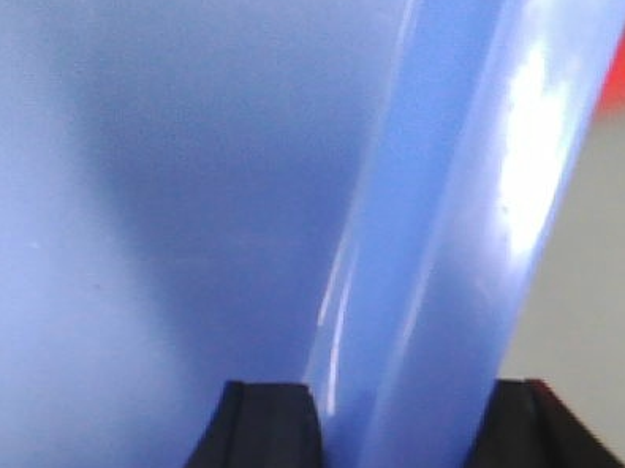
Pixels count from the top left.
When you look at this picture and think about how far things are from the camera, which would you say is nearer, the surface at <223, 182> or the surface at <595, 70>?

the surface at <595, 70>

How much distance separates the camera from the surface at <298, 231> (centimeters)?

16.3 cm

Tell me which of the surface at <573, 430> and the surface at <334, 27> sits nearer to the lens.

the surface at <573, 430>

For this image, determine the depth of the surface at <353, 122>. In centimeters, please.

15.6 cm

Say the depth of the surface at <109, 206>. In centimeters, please.

15.9 cm

From the surface at <298, 231>, how far is the surface at <353, 122> (centimeters)?

2.5 cm

Measure the straight-line distance from the surface at <595, 70> to the surface at <334, 27>. In centimeters, please.

6.4 cm

